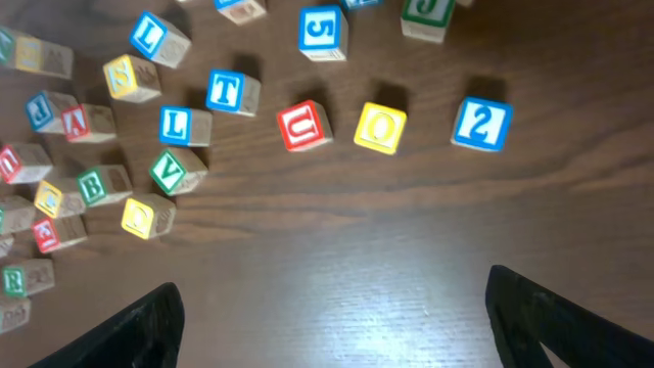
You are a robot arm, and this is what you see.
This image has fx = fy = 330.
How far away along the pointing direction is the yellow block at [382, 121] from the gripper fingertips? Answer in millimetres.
That'd be 154 millimetres.
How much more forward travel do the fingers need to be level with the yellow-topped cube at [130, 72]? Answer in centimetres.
Close to 22.2 centimetres.
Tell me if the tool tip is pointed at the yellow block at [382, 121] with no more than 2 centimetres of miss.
nope
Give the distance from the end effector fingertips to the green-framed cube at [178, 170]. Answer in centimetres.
About 22.2 centimetres from the green-framed cube at [178, 170].
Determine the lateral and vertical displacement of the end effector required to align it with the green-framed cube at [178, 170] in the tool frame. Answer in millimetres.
It's 122 millimetres left and 34 millimetres down in the gripper's frame.
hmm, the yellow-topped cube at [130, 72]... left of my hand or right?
My answer: left.
